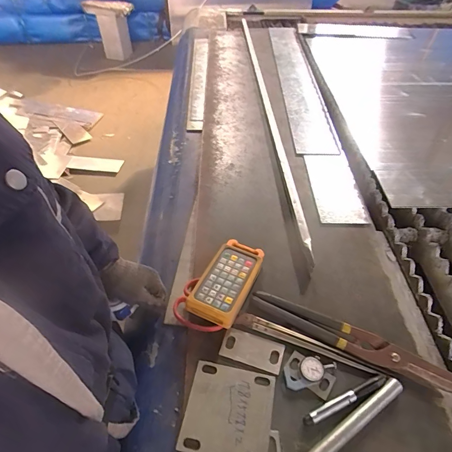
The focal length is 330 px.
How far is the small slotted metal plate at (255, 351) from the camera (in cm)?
53.8
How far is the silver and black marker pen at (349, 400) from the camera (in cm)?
48.6
